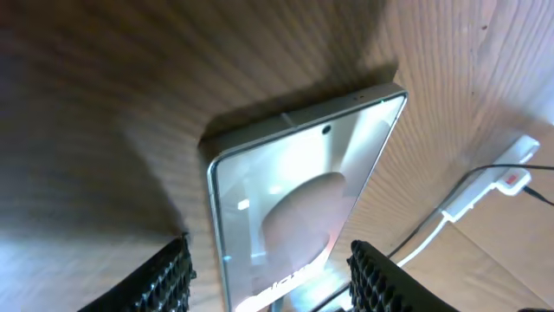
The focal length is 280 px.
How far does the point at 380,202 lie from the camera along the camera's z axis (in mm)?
224

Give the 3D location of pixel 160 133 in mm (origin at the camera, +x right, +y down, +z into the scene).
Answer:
(-27, -5, 65)

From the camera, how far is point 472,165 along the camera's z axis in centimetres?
38.9

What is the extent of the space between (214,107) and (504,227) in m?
1.048

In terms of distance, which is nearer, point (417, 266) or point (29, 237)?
point (29, 237)

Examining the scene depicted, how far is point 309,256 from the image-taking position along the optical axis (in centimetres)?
17.1

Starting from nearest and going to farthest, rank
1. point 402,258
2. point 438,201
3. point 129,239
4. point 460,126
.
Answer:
point 129,239 → point 460,126 → point 438,201 → point 402,258

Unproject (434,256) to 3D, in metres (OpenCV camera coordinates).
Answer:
(0.507, 0.324, 0.907)

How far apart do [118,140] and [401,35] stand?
0.300 ft

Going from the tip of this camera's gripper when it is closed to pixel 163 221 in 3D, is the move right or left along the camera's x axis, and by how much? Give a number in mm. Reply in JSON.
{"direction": "left", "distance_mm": 35}

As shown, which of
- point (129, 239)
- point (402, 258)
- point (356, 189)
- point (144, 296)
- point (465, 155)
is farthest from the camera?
point (402, 258)

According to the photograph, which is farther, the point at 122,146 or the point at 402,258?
the point at 402,258

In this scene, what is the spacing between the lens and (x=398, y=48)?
0.099m

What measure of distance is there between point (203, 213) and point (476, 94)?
0.192 m

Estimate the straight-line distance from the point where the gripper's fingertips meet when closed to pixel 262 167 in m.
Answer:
0.033

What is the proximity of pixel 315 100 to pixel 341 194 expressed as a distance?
0.058 metres

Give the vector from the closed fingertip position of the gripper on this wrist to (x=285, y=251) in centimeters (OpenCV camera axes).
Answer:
(0.4, 1.4, 4.6)

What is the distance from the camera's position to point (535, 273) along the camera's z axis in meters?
0.763

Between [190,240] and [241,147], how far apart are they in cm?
4.9

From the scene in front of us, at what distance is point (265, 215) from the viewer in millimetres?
103

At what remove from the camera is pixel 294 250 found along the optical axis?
0.485 feet

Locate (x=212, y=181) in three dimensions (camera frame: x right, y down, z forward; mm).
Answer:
(-18, 7, 75)

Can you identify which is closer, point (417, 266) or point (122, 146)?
point (122, 146)

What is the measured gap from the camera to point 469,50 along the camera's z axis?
136 mm

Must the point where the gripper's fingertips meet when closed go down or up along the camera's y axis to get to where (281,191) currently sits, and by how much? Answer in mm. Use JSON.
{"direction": "up", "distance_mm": 22}

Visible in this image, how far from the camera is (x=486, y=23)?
0.417ft

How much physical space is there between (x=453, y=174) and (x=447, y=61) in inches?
10.47
